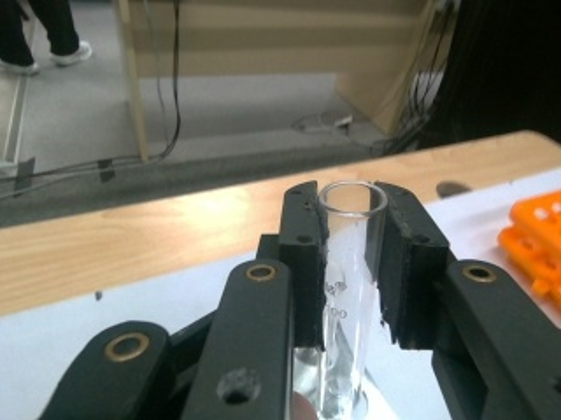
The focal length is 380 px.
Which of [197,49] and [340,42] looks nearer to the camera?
[197,49]

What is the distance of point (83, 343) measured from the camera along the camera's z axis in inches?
8.51

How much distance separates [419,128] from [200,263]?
4.457 feet

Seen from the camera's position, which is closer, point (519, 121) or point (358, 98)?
point (519, 121)

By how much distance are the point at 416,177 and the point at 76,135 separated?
1588mm

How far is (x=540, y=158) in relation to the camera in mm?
481

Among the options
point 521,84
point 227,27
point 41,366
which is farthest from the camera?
point 227,27

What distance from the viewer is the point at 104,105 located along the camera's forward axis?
1.845 meters

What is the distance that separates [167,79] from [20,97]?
82.5cm

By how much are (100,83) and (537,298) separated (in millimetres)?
2209

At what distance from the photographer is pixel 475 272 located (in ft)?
0.242

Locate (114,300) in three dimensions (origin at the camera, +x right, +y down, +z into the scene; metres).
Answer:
(-0.101, 0.055, 0.239)

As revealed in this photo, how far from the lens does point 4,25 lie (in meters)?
1.850

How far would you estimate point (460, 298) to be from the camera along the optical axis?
66 millimetres

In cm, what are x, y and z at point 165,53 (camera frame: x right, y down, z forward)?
(-37.9, -52.2, 128.9)

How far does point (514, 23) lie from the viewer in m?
1.142

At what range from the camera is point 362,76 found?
1.947 meters
